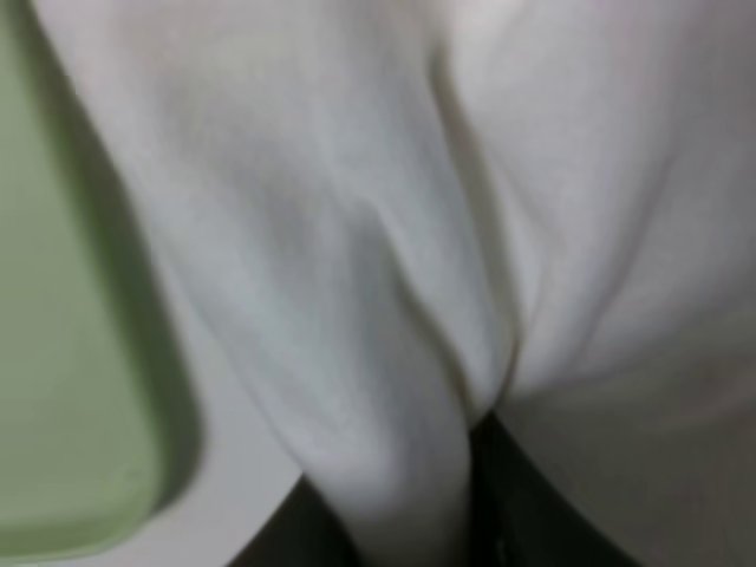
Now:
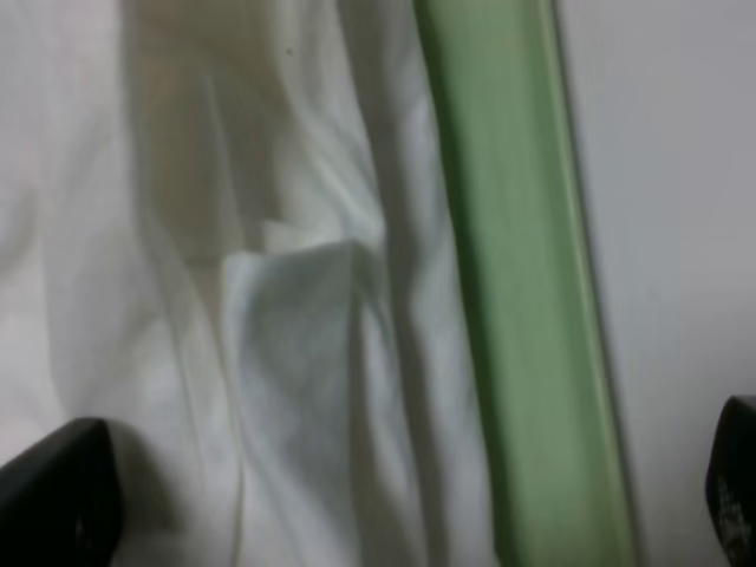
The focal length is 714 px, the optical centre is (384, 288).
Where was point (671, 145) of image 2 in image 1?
out of view
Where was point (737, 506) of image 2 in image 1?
on the gripper
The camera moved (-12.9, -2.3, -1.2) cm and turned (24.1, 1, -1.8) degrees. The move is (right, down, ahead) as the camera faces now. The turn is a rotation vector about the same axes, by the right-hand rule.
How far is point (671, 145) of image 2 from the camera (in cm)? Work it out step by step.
Match in image 1: out of view, so can't triangulate
Depth ≈ 17.5 cm
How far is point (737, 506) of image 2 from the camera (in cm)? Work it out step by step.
Match in image 1: it moves with the camera, so can't triangulate
Depth ≈ 9.3 cm
